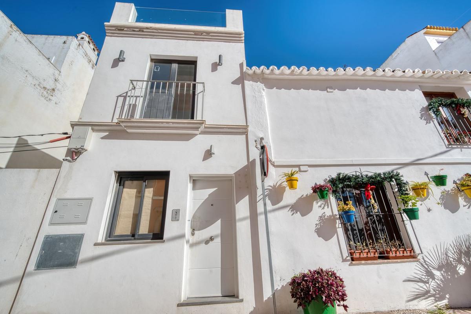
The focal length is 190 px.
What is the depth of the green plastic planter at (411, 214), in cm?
356.6
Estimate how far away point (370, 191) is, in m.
3.883
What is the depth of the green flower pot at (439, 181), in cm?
397.3
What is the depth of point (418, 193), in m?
3.846
